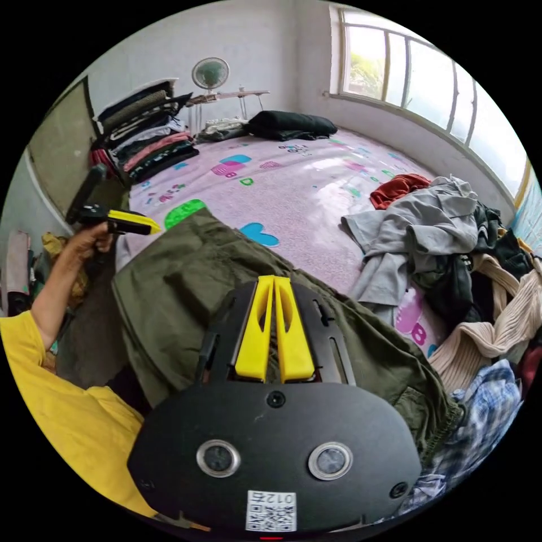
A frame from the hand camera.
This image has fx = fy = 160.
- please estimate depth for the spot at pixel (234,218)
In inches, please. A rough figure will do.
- 17 in, roughly.
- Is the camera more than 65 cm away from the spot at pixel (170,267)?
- No
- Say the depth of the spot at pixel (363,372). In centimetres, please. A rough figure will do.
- Somewhere near 20 cm.
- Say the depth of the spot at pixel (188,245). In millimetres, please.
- I'd say 342 mm.
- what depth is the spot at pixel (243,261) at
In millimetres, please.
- Roughly 305 mm.
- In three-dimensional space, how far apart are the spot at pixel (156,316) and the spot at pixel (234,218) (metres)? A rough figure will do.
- About 0.33 m, straight-line.
